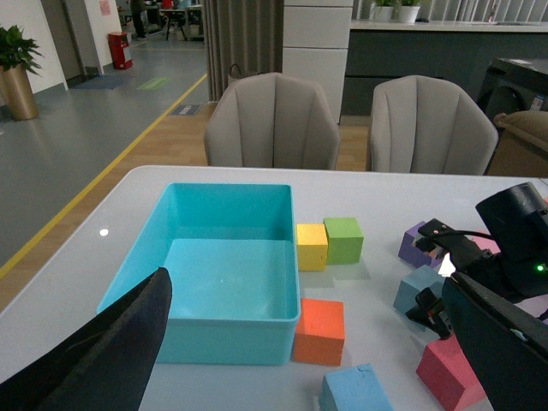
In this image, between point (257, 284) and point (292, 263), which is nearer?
point (292, 263)

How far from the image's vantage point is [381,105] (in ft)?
3.60

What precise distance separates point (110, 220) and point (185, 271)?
257mm

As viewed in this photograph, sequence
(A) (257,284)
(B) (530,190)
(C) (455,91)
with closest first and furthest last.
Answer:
(B) (530,190) → (A) (257,284) → (C) (455,91)

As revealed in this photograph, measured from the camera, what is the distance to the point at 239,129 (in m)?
1.21

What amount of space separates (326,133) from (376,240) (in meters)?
0.53

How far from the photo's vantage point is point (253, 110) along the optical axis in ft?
3.84

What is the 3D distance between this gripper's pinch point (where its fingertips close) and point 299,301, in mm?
318

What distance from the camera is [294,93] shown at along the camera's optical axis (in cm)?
112.4

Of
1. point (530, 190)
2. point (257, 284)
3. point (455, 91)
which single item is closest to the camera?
point (530, 190)

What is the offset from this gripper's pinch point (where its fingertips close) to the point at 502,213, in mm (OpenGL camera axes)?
(230, 18, -253)

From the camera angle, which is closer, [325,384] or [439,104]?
[325,384]

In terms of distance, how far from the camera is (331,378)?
373 mm

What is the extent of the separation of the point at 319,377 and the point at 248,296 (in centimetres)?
16.8

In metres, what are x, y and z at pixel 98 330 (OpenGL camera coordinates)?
(-0.037, -0.026, -0.072)

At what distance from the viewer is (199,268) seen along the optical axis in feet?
1.99

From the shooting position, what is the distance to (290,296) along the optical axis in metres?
0.49

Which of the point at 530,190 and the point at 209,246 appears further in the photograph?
the point at 209,246

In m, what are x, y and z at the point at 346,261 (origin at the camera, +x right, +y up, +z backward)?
(0.131, -0.092, -0.616)

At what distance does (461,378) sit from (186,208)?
0.52 meters

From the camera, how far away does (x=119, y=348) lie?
7.3 cm

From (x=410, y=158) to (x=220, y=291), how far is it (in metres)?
0.89

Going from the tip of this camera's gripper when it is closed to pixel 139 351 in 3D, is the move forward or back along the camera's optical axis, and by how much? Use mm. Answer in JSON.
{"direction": "back", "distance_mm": 20}

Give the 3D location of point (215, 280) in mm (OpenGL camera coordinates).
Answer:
(-99, -119, -583)

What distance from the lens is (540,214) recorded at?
1.083 feet

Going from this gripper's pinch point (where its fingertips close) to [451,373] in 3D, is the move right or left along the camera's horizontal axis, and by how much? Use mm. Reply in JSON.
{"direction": "right", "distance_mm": 192}

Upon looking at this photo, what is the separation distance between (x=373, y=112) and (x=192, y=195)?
0.71m
